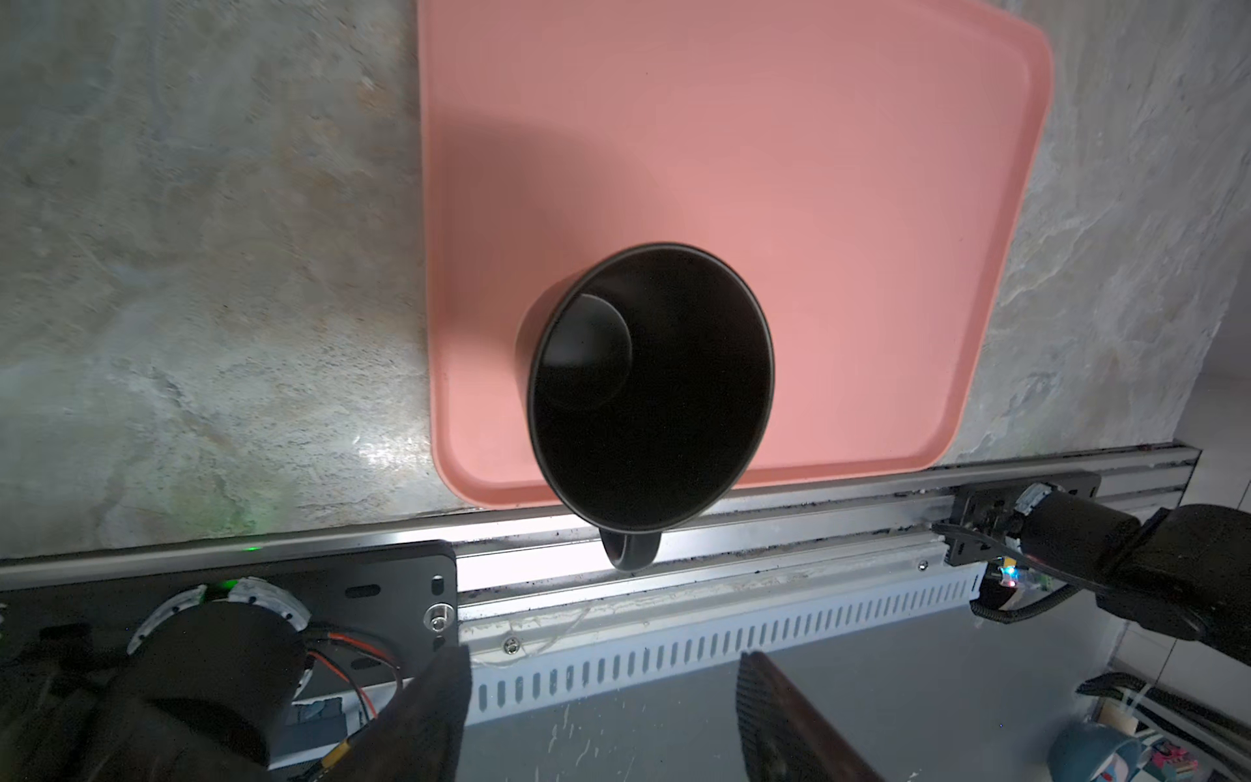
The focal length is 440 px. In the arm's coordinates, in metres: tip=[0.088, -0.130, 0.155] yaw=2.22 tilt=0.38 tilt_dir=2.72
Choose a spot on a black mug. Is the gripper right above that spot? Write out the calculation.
Black mug: pixel (645, 348)
Spot straight below the gripper: (503, 432)
Offset right in the image ≈ 0.069 m
Offset up in the image ≈ 0.042 m
Image right, in the arm's axes = (cos(yaw), sin(yaw)) = (cos(2.22), sin(2.22)) = (-0.605, 0.797)
Image up, in the arm's axes = (-sin(yaw), cos(yaw)) = (-0.797, -0.605)
Move = offset right * image right + offset up * image up = 0.069 * (-0.605, 0.797) + 0.042 * (-0.797, -0.605) = (-0.075, 0.030) m
Goal = tip + move = (0.088, -0.130) + (-0.075, 0.030) = (0.013, -0.100) m
Distance to move = sqrt((-0.075)^2 + 0.030^2) = 0.081 m
Lined up (within 0.02 m)? 0.081 >= 0.02, so no
